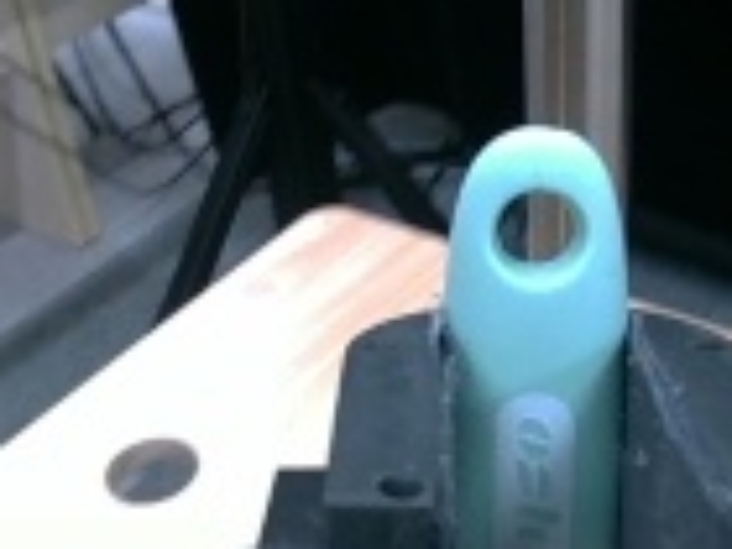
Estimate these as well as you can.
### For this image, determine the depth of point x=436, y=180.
1.93 metres.

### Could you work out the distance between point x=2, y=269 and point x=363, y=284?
1.24 metres.

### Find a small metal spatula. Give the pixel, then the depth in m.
Not found.

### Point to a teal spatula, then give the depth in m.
x=530, y=504, 0.11 metres

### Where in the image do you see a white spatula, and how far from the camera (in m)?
White spatula not visible.

